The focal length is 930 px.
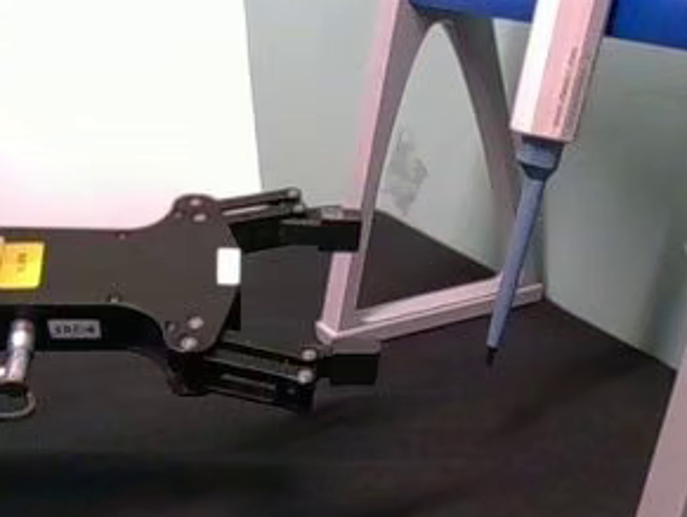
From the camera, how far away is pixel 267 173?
1115 mm

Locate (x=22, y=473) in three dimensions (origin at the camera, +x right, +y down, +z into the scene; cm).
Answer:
(-15.6, 10.6, 46.7)

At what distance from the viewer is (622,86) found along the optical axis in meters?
0.551

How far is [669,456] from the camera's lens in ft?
1.137

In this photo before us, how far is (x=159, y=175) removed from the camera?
43.59 inches

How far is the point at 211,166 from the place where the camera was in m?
1.125

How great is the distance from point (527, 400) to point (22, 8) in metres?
0.722

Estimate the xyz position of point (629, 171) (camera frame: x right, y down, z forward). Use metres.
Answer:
(0.173, -0.053, 0.556)

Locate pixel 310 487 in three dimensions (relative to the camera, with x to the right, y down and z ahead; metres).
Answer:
(-0.016, 0.109, 0.440)

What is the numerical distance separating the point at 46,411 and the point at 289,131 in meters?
0.568

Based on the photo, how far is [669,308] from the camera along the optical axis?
0.543m

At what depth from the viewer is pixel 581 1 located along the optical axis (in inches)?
15.13

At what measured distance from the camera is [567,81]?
0.392 meters

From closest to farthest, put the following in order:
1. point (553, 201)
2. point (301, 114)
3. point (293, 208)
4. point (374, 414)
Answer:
1. point (293, 208)
2. point (374, 414)
3. point (553, 201)
4. point (301, 114)

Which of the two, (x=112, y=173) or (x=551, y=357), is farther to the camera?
(x=112, y=173)

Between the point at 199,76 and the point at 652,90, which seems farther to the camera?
the point at 199,76

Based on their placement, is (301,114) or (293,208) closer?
(293,208)

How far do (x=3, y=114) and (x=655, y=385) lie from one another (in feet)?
2.502

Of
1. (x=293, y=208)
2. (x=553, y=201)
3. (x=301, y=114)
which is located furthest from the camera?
(x=301, y=114)

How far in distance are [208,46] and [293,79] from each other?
0.449 ft

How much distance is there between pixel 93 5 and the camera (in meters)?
1.026

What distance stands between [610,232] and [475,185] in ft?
0.513

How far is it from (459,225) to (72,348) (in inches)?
17.33
